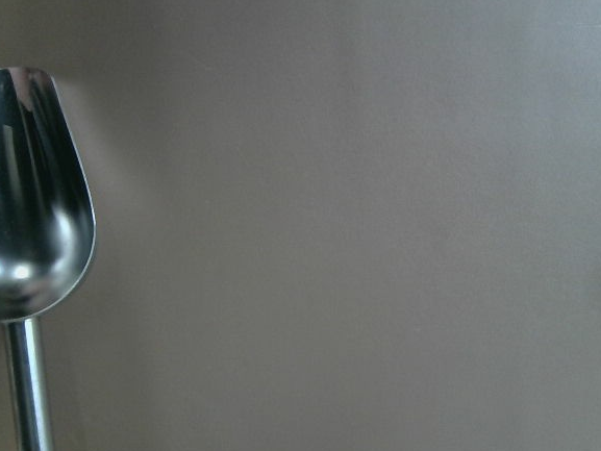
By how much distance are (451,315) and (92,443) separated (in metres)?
0.258

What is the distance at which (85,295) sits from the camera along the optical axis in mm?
307

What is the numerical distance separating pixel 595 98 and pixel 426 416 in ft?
0.829

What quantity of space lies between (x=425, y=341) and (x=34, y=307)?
0.247 metres

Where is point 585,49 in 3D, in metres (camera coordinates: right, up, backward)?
(0.195, 0.120, -0.326)

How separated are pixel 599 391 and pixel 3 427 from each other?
420 mm

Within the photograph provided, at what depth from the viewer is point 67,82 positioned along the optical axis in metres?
0.291

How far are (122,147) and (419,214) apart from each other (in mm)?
197

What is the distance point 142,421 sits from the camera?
32.0 cm

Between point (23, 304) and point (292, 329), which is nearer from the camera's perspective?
point (23, 304)

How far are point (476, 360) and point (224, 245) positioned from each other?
0.648 feet

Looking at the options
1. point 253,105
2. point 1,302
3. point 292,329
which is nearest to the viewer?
point 1,302

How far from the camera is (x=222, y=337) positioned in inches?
12.60

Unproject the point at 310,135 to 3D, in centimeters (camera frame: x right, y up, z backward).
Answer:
(0.7, 5.8, -31.1)

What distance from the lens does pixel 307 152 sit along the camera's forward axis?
312mm

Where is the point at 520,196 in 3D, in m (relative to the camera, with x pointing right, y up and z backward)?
(0.153, 0.020, -0.333)

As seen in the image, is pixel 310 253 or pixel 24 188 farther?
pixel 310 253

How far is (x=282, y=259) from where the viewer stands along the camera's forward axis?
31.9 cm

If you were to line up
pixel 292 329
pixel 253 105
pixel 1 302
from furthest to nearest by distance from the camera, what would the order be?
pixel 292 329
pixel 253 105
pixel 1 302

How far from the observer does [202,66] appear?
0.299m

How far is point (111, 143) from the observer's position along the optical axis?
298mm

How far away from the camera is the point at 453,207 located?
0.328m

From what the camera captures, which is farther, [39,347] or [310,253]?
[310,253]
